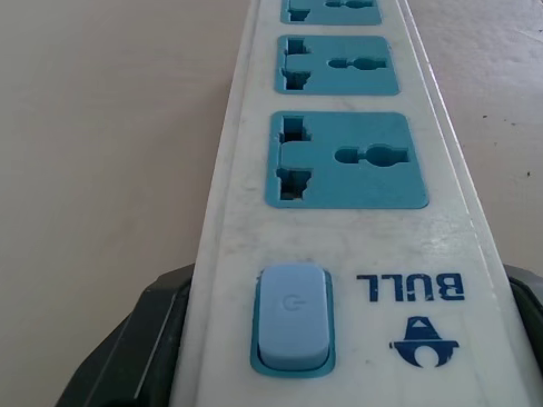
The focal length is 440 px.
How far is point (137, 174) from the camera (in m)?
0.145
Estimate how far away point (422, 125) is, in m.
0.104
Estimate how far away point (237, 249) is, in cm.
8.1
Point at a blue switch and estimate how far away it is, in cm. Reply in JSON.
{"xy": [294, 319], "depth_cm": 6.8}
